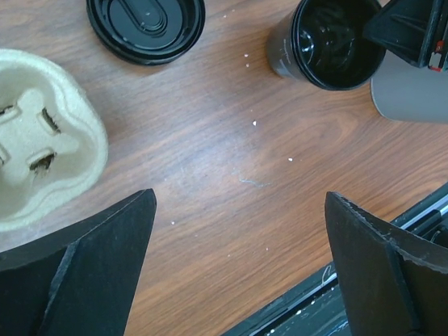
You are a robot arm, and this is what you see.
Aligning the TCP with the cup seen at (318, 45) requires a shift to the right.
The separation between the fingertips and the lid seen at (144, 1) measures 20.0 centimetres.
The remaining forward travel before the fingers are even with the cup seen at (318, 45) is 20.1 centimetres.
